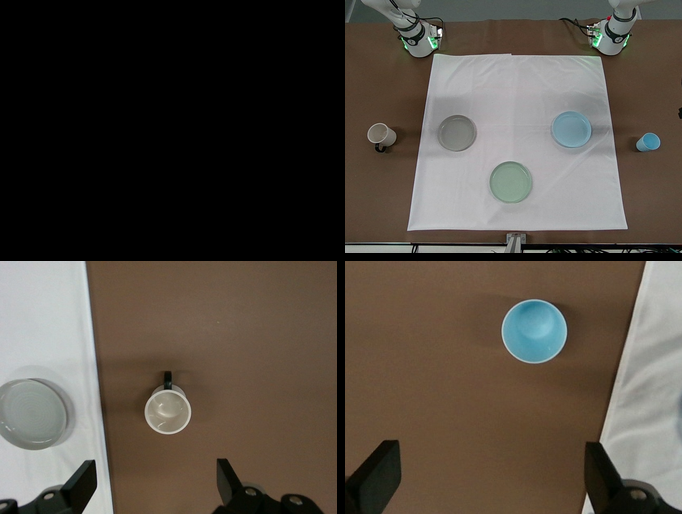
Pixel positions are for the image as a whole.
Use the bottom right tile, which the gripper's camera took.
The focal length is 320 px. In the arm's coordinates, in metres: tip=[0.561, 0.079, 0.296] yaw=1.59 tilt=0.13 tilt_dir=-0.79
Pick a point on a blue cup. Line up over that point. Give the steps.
Blue cup: pixel (533, 331)
Where the gripper would land: (520, 358)
Error right in the image ≈ 0.014 m
Error up in the image ≈ 0.025 m
Image right, in the arm's axes = (cos(yaw), sin(yaw)) = (cos(1.59), sin(1.59)) = (-0.019, 1.000)
Image up, in the arm's axes = (-sin(yaw), cos(yaw)) = (-1.000, -0.019)
Move = error right · image right + error up · image up = 0.014 · (-0.019, 1.000) + 0.025 · (-1.000, -0.019) = (-0.025, 0.014) m
Target = tip + move = (0.561, 0.079) + (-0.025, 0.014) = (0.536, 0.093) m
Distance to move = √((-0.025)² + 0.014²) = 0.029 m
Lined up to begin with (within 0.02 m)? 0.029 ≥ 0.02, so no
